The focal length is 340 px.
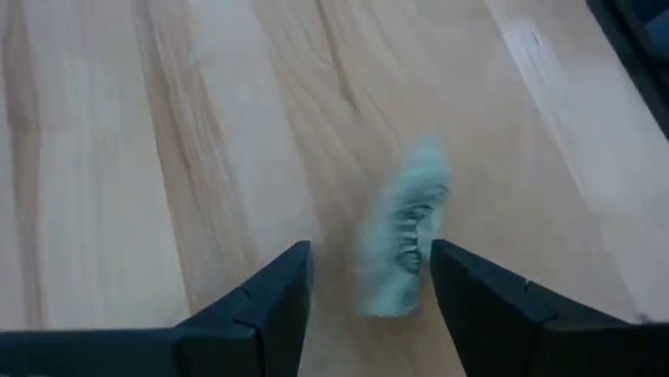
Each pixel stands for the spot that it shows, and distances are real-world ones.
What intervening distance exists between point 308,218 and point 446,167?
52 mm

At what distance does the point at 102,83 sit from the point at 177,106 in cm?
2.9

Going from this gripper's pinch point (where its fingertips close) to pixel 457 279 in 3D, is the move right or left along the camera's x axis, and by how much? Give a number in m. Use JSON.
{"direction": "right", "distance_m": 0.021}

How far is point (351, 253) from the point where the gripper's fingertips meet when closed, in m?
0.006

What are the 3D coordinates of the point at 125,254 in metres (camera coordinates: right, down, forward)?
(-0.067, 0.020, 0.106)

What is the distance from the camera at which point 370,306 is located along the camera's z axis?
0.107 m

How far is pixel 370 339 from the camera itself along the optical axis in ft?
0.343

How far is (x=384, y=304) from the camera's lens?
106 millimetres

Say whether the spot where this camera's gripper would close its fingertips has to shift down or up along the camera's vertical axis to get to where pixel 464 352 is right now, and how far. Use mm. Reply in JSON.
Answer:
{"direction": "down", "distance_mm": 21}

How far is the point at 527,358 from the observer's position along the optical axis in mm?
61

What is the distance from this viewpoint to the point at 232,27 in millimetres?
129

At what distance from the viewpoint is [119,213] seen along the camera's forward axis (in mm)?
110

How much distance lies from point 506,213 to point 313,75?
85 millimetres

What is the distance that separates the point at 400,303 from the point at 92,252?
99mm

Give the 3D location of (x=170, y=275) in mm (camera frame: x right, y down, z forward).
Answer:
(-52, 26, 106)

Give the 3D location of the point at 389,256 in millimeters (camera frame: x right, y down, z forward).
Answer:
(17, 20, 110)

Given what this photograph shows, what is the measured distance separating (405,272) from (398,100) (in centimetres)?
6.3

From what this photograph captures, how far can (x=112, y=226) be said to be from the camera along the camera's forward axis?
0.356ft

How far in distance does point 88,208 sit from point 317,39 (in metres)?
0.100

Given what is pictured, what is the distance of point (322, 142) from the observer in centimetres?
12.0

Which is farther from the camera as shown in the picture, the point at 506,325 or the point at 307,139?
the point at 307,139

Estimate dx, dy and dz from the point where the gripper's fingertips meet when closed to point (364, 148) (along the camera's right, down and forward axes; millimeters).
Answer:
(-1, -35, 11)

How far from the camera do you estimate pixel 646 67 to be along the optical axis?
0.137 m

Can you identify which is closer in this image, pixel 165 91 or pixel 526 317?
pixel 526 317

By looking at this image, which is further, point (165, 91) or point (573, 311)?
point (165, 91)
